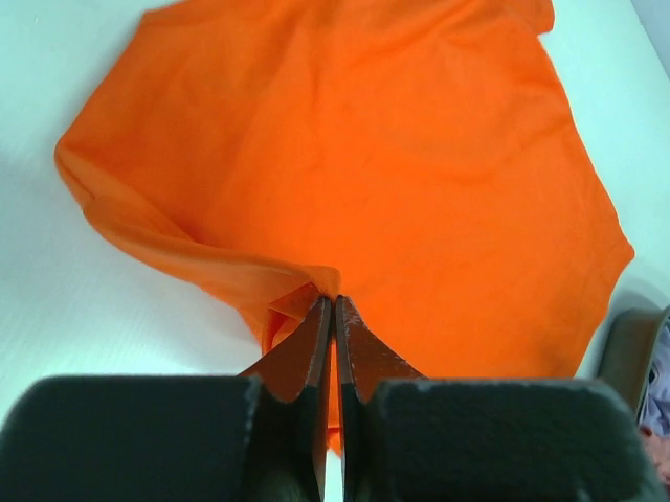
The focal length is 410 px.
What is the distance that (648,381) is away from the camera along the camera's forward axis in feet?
1.666

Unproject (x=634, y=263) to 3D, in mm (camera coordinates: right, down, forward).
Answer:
(439, 6, 590)

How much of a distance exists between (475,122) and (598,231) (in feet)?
0.863

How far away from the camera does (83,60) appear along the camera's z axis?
0.227 m

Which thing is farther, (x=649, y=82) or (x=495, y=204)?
(x=649, y=82)

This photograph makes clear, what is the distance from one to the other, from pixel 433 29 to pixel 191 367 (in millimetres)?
333

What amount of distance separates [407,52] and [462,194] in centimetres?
13.1

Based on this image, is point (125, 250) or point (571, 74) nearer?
point (125, 250)

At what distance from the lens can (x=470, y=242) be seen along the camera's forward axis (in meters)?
0.389

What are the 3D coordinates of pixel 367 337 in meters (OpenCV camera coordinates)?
(0.009, 0.019, 0.103)

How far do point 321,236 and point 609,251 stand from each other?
1.444ft

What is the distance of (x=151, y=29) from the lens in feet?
0.790

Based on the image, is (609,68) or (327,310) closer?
(327,310)

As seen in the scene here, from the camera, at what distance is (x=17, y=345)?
0.733 ft

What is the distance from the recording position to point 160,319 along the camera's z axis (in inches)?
10.25

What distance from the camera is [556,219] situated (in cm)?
47.0

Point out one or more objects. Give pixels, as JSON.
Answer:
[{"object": "pinched cloth", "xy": [313, 280]}]

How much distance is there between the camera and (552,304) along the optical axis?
47.0 cm
